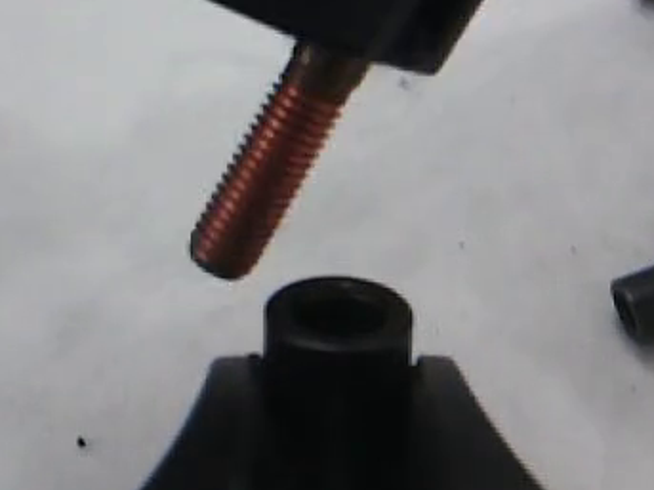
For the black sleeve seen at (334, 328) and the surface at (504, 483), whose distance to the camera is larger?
The black sleeve seen at (334, 328) is further away.
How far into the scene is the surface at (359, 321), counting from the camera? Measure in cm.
About 11.8 cm from the camera.
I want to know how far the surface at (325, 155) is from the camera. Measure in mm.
313 mm.
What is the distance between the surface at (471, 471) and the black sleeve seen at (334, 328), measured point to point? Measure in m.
0.034 m
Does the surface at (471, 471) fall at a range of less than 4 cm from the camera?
no
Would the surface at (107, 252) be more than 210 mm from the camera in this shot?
yes
